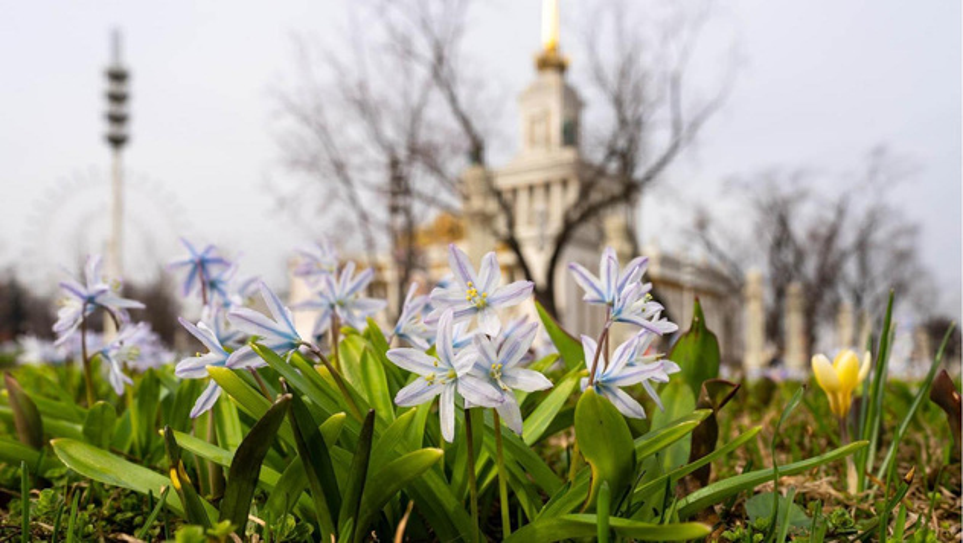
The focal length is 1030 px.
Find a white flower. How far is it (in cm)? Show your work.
Location: (444, 377)
Endpoints: (401, 348), (495, 406)
Span in pixels = sqrt((495 - 401)**2 + (406 - 348)**2) = 110 px
Real span ~ 3.4 cm
Distance = focal length * real span / span in pixels = 1030 * 3.4 / 110 = 31.8 cm
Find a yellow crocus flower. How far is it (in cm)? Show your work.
Location: (840, 377)
Endpoints: (834, 414), (846, 350)
Span in pixels = sqrt((846 - 834)**2 + (414 - 350)**2) = 65 px
Real span ~ 2.8 cm
Distance = focal length * real span / span in pixels = 1030 * 2.8 / 65 = 44.4 cm
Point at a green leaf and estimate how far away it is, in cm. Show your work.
Location: (758, 479)
Endpoints: (678, 507), (867, 443)
Span in pixels = sqrt((867 - 678)**2 + (507 - 443)**2) = 200 px
Real span ~ 6.9 cm
Distance = focal length * real span / span in pixels = 1030 * 6.9 / 200 = 35.5 cm
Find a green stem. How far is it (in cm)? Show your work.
Location: (502, 481)
Endpoints: (495, 411), (506, 537)
Span in pixels = sqrt((506 - 495)**2 + (537 - 411)**2) = 126 px
Real span ~ 4.2 cm
Distance = focal length * real span / span in pixels = 1030 * 4.2 / 126 = 34.3 cm
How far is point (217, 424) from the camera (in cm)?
41.4
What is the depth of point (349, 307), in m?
0.45
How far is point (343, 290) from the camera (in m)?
0.44
